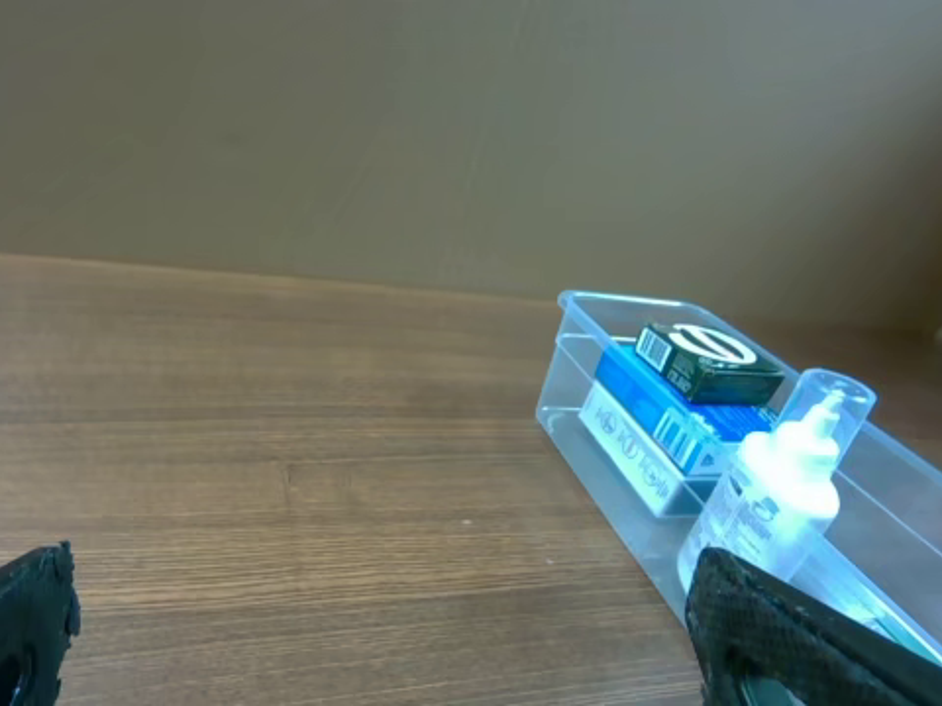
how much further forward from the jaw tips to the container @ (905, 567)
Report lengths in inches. 7.3 inches
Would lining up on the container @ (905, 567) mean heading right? Yes
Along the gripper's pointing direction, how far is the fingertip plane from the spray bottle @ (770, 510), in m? 0.163 metres
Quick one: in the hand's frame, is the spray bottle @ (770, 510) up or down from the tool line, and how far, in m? Down: 0.123 metres
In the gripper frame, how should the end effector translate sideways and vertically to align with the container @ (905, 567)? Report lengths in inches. Right: 11.0 inches / down: 7.1 inches
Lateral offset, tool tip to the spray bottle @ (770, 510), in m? Right: 0.179 metres
